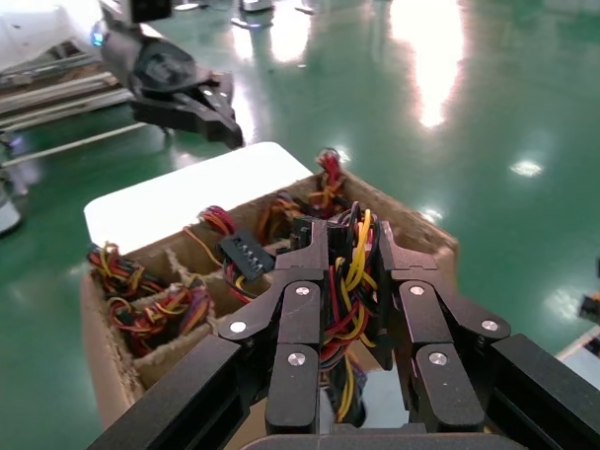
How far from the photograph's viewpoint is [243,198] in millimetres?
1136

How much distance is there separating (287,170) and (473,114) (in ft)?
7.743

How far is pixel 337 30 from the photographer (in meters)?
4.923

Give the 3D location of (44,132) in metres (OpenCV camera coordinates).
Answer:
(-2.031, -0.736, 3.537)

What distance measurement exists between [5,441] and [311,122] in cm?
253.3

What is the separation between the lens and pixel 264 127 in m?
3.244

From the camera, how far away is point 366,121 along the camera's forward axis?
316.0cm

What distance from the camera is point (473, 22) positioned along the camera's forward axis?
15.319 feet

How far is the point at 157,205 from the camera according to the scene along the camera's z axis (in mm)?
1134

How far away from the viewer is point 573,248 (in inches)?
77.90

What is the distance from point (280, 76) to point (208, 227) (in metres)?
3.660

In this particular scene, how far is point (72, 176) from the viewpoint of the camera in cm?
296.7

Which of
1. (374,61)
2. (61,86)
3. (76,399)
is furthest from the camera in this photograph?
(374,61)

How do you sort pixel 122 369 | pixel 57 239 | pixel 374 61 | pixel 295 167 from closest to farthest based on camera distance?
1. pixel 122 369
2. pixel 295 167
3. pixel 57 239
4. pixel 374 61

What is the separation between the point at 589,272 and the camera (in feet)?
6.092

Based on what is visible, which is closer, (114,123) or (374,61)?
(114,123)

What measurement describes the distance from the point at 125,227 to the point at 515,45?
13.937 ft

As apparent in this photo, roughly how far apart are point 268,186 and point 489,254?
1.322 metres

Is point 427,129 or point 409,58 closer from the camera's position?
point 427,129

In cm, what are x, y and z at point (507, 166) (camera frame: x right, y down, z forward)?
(126.4, -35.7, 255.2)

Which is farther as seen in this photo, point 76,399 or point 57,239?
point 57,239

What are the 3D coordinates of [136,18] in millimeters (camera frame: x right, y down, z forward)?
(-157, -199, 425)

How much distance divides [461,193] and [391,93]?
4.718 ft
